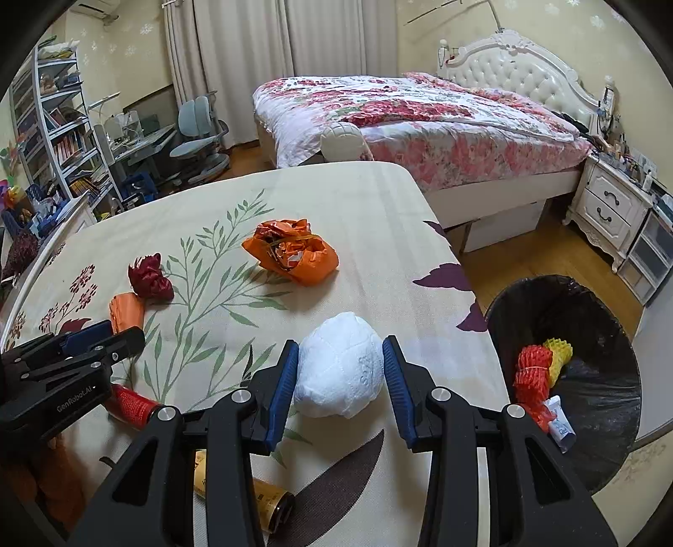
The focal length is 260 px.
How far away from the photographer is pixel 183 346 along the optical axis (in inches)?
5.86

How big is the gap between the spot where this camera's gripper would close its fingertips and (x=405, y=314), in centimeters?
5.3

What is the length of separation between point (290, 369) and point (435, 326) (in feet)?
0.319

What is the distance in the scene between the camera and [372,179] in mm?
286

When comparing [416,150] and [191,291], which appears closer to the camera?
[191,291]

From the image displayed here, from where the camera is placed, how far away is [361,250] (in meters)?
0.201

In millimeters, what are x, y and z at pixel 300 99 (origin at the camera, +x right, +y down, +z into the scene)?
(-166, -768, 871)

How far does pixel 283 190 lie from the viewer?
279mm

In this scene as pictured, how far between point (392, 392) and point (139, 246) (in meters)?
0.312

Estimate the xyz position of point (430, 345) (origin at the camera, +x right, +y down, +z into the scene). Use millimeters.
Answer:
(54, 37, 144)

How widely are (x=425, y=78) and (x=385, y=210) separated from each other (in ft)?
7.796

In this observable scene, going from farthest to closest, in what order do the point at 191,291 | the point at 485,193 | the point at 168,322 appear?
the point at 485,193 > the point at 191,291 > the point at 168,322

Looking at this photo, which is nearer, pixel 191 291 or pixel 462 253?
pixel 191 291

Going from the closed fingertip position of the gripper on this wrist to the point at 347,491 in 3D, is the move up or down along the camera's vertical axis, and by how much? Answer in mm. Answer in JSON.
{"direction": "down", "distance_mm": 62}

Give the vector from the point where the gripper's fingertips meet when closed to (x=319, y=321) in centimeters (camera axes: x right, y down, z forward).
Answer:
(-1.4, -1.3, 2.9)

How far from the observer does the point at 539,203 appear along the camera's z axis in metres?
1.022

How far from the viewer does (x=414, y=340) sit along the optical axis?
147mm

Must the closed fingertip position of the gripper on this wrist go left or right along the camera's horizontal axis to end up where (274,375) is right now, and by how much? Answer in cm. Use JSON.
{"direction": "left", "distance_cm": 2.5}

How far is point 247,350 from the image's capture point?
146 mm

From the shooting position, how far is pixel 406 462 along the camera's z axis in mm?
101

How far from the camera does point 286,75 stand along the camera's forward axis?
1.973 m

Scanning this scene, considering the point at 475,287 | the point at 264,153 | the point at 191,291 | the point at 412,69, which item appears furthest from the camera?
the point at 412,69

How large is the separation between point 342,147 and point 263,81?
7.982ft

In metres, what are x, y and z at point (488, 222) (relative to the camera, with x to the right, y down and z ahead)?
(0.652, -0.264, 0.978)

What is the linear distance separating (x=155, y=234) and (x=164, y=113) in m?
2.756

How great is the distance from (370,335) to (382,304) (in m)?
0.049

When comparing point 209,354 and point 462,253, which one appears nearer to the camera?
point 209,354
